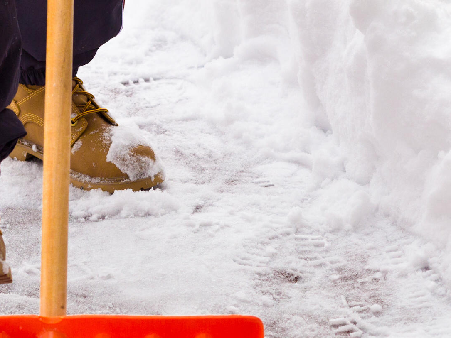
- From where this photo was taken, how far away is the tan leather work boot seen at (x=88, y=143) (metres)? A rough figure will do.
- 1.71 m
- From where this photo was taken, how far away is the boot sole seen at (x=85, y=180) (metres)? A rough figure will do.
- 1.72 m
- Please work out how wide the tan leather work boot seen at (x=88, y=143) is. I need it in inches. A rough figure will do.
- 4 in
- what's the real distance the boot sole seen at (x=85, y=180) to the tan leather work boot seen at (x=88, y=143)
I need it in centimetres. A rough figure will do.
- 5 cm
